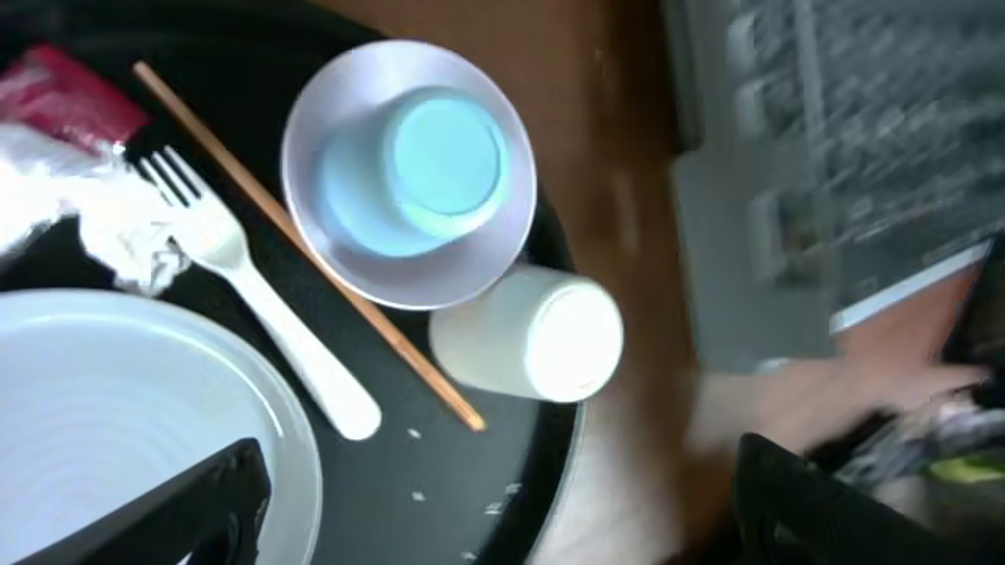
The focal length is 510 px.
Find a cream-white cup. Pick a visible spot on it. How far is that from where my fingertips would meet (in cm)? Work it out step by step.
Where the fingertips would meet: at (499, 464), depth: about 9.5 cm
Cream-white cup: at (542, 336), depth: about 22.3 cm
Ahead = object depth - fingertip depth = 22.3 - 9.5 = 12.8 cm
Right of the fingertips: about 1.7 cm
Down from the fingertips: about -1.1 cm
Distance = sqrt(ahead^2 + right^2 + down^2) = sqrt(12.8^2 + 1.7^2 + (-1.1)^2) = 13.0 cm
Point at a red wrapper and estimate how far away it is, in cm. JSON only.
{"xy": [63, 94], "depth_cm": 19.5}
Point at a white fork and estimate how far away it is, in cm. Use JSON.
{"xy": [269, 298], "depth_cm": 23.8}
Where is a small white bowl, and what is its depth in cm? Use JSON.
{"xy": [322, 157], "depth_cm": 21.6}
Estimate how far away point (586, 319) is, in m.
0.23
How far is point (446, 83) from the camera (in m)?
0.24
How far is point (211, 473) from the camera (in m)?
0.08
